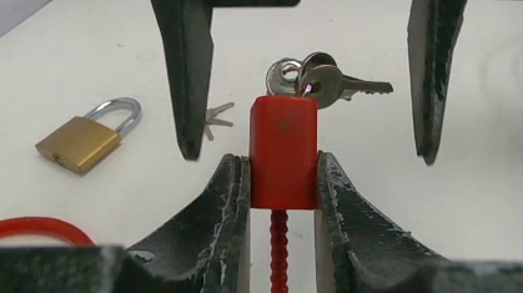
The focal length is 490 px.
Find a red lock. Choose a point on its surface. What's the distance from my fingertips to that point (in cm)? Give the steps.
Where the fingertips would meet: at (288, 166), depth ~ 14.9 cm
Red lock: at (282, 151), depth ~ 13.0 cm
Forward = object depth - fingertip depth = 13.0 - 14.9 = -1.9 cm
Right of the fingertips ~ -0.1 cm
Down from the fingertips ~ -0.6 cm
Total distance = sqrt(forward**2 + right**2 + down**2) = sqrt((-1.9)**2 + (-0.1)**2 + (-0.6)**2) = 2.0 cm
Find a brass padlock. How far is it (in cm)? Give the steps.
Position in the image: (83, 142)
Edge pixels: (56, 161), (138, 103)
Apparent size = sqrt((138 - 56)**2 + (161 - 103)**2) = 100 px
Physical size ~ 10.0 cm
Distance from the camera = focal length * physical size / apparent size = 490 * 10.0 / 100 = 49.0 cm
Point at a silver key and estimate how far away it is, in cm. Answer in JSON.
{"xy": [327, 84], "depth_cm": 14.7}
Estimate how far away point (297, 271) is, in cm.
34.5
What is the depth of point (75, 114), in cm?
52.5
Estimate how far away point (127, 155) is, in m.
0.462
